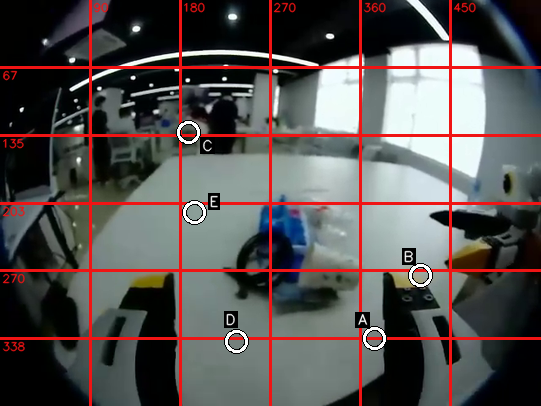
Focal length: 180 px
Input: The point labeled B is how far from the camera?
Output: approximately 0.27 m
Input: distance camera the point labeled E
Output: approximately 0.44 m
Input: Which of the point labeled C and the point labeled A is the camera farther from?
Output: the point labeled C
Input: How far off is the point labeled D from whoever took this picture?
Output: approximately 0.17 m
